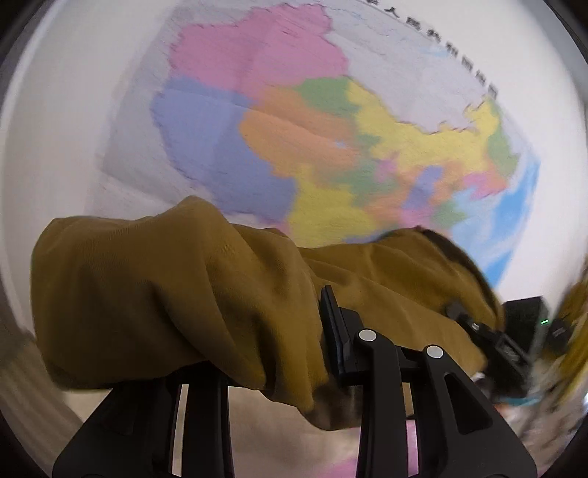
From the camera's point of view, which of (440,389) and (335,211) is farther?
(335,211)

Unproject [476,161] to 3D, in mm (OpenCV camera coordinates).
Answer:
(325, -137, 294)

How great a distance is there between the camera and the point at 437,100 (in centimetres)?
26.1

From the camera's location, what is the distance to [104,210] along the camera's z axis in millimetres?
314

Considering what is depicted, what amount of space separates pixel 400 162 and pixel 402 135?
1.66 inches

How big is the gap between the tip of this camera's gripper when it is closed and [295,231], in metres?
0.21

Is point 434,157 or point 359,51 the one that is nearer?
point 359,51

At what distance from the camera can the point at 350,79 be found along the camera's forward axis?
0.26 m

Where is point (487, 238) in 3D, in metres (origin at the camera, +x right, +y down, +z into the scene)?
(0.404, 0.001, 0.349)

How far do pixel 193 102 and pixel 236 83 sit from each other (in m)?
0.07

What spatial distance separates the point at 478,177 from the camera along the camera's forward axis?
305 mm

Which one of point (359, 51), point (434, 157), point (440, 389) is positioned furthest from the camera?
point (434, 157)

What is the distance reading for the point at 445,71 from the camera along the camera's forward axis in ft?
0.78

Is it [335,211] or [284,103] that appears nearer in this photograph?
[284,103]

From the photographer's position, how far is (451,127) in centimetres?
27.5

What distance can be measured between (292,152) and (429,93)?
0.24 m

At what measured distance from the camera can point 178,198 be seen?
31.5cm

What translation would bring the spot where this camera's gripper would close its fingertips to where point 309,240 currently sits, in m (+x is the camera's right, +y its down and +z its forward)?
(0.022, -0.031, 0.213)

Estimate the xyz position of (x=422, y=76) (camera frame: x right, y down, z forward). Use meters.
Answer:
(0.200, -0.253, 0.247)

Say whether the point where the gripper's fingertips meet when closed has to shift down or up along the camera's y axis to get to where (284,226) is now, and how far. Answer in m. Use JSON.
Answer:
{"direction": "up", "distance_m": 0.052}

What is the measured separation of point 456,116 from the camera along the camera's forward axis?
0.27 meters

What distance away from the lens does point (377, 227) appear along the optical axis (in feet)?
1.11

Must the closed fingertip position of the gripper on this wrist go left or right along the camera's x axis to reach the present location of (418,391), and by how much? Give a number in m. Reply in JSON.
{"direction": "right", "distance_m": 0.045}

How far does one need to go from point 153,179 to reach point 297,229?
242 millimetres

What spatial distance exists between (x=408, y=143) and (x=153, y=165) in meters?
0.39

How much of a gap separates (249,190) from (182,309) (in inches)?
10.75

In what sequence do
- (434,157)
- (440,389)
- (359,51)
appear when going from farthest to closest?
1. (434,157)
2. (359,51)
3. (440,389)
